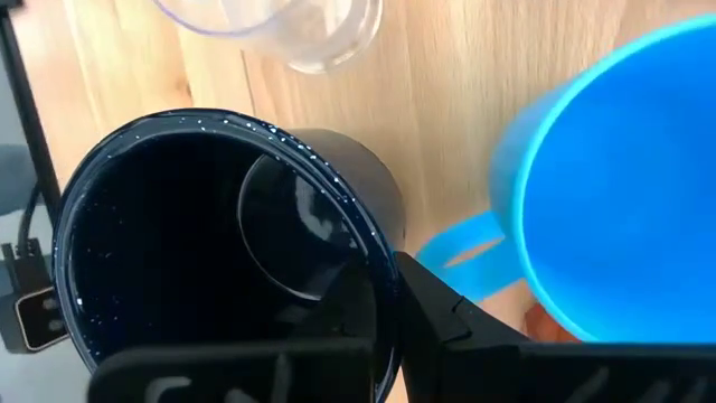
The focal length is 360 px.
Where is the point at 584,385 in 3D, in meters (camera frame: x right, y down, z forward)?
(0.023, 0.018, 0.036)

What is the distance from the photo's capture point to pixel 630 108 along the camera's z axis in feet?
0.469

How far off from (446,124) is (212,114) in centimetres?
16.5

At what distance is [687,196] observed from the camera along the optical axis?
0.142m

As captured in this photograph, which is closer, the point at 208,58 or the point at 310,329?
the point at 310,329

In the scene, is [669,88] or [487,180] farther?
[487,180]

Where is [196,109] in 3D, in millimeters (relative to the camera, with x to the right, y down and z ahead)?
(-37, -22, 84)

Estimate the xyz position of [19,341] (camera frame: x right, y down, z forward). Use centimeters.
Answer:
(-25.4, 10.5, 27.2)

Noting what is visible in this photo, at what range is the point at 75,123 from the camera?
0.293 metres

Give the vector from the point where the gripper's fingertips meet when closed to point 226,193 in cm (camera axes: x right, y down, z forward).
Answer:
(-6.5, -2.3, 4.6)

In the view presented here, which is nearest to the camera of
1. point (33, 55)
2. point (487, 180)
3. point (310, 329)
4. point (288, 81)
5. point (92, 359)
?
point (310, 329)

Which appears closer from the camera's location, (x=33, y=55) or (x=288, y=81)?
(x=288, y=81)

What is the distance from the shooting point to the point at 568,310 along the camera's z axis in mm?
96

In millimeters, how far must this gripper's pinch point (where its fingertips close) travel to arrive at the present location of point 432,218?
128

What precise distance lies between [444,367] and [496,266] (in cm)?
5.3

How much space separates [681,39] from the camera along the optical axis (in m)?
0.082

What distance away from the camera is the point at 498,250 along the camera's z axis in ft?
0.351

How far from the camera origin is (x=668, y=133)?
0.142 metres

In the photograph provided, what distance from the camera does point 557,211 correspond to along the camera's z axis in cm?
16.8

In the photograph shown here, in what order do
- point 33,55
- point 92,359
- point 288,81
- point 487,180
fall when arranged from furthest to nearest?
point 33,55 > point 288,81 > point 487,180 > point 92,359

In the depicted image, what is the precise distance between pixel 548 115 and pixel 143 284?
13.7 centimetres

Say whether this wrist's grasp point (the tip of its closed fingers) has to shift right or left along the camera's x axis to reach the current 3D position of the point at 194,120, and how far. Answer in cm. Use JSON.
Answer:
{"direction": "left", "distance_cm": 4.8}

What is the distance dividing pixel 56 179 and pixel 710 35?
40.4 centimetres

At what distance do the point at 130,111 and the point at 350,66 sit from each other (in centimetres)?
17.8

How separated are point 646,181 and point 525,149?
0.104 metres

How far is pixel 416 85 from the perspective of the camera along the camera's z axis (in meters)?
0.220

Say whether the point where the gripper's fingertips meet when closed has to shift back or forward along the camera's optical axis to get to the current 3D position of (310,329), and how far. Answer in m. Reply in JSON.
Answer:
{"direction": "back", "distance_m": 0.047}
